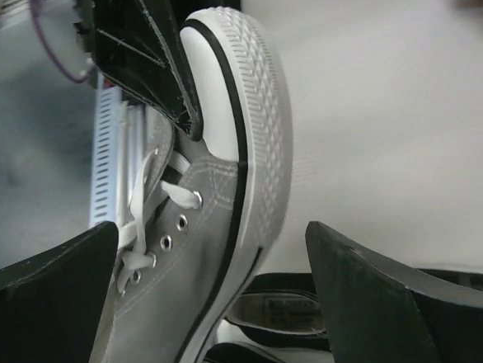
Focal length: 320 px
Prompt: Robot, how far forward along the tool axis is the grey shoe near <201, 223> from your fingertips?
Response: 6 millimeters

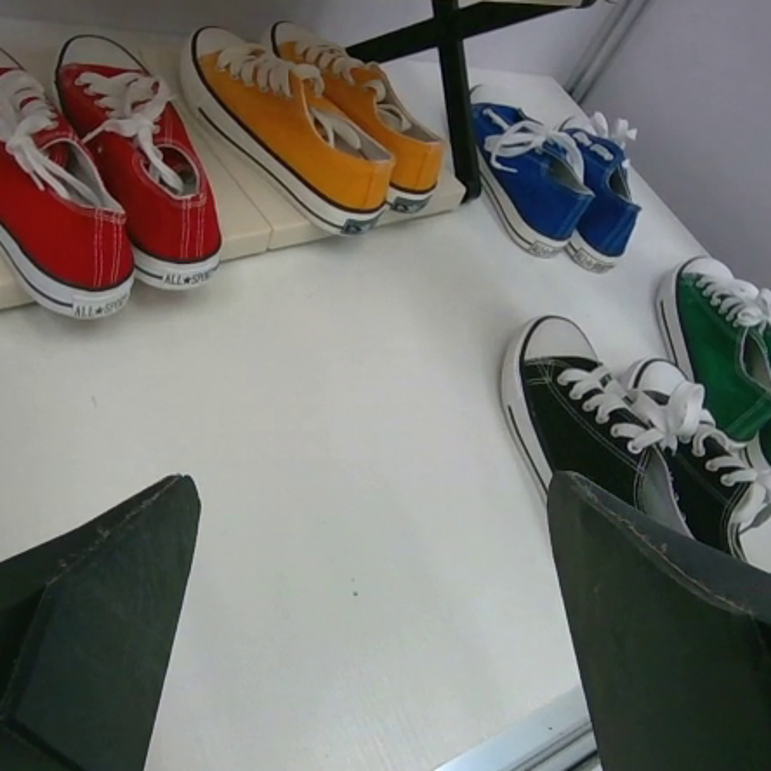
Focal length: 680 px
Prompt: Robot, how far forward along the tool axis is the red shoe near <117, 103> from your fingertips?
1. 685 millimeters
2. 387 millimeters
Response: 2. 387 millimeters

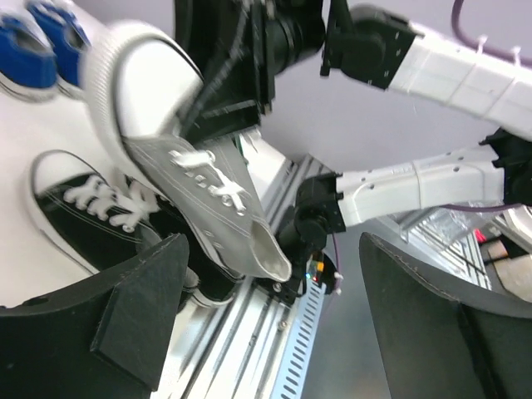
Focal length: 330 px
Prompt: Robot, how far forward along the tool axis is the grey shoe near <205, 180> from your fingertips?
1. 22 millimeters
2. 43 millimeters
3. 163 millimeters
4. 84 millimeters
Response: 4. 84 millimeters

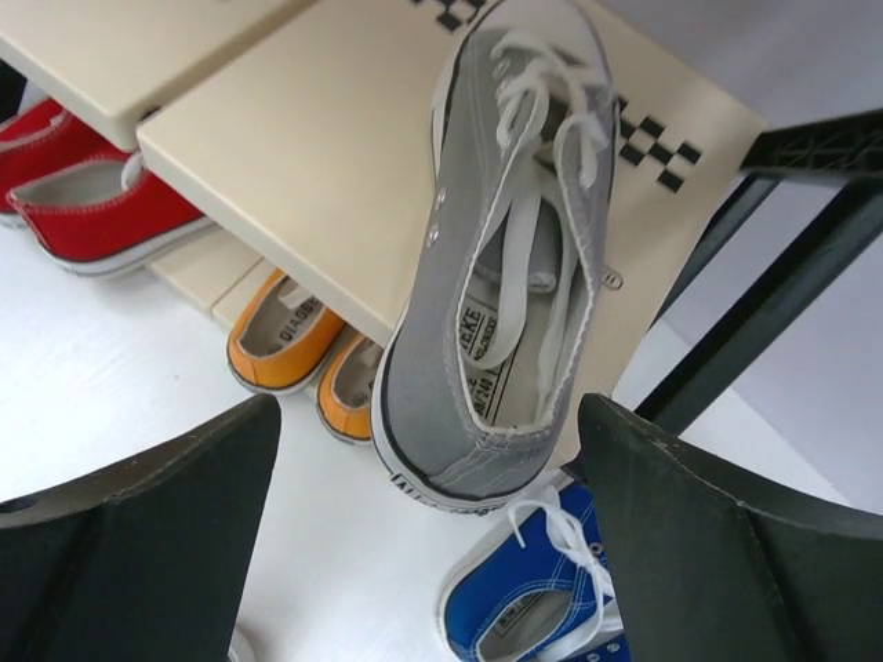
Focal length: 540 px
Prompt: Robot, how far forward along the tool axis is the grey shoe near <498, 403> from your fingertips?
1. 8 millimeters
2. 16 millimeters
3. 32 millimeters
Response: 3. 32 millimeters

